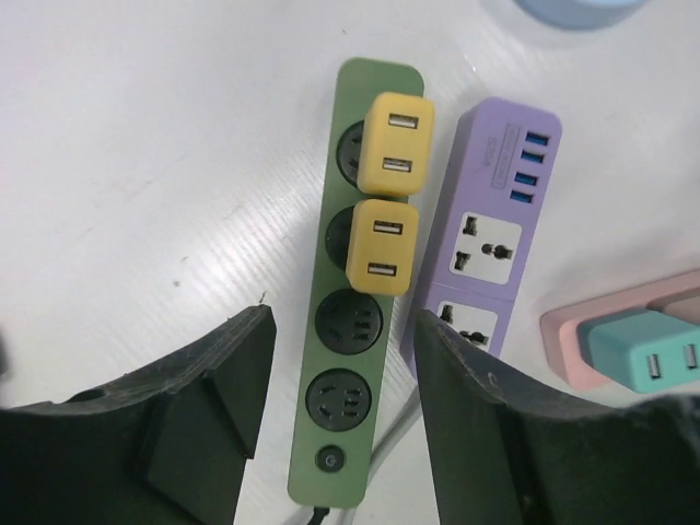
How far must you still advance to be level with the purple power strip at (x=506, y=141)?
10.9 cm.

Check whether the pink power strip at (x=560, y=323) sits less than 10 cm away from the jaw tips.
No.

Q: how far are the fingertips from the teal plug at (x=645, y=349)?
14.7 cm.

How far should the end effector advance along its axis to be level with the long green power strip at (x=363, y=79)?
12.7 cm.

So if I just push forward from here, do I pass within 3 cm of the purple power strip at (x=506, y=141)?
No.

